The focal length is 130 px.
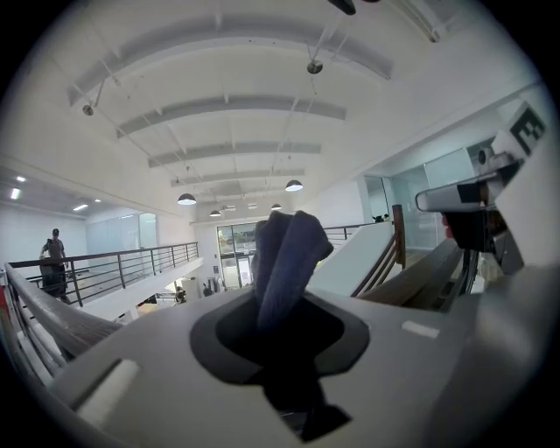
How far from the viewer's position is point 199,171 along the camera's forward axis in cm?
363.5

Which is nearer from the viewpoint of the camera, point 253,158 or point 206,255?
point 253,158

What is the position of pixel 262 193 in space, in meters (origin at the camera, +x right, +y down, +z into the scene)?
(-0.785, -1.526, 6.125)

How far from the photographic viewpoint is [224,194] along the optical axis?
5.31 meters

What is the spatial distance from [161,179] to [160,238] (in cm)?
189.6

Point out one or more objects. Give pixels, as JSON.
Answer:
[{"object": "cloth", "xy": [293, 248]}]

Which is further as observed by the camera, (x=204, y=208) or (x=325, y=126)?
(x=204, y=208)

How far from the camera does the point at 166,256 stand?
3.63 meters

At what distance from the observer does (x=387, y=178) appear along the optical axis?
10.053ft

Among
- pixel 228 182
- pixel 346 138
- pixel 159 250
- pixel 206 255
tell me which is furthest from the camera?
pixel 206 255

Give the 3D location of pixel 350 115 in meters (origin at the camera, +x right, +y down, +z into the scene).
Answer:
(1.494, -2.351, 2.124)

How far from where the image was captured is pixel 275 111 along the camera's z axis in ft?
6.60

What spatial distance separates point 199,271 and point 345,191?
7.04 metres

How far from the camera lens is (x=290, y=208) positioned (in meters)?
6.80

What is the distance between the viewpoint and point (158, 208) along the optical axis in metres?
3.30

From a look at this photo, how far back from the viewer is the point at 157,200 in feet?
10.63

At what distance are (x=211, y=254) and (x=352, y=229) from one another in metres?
6.13

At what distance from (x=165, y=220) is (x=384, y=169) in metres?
6.38
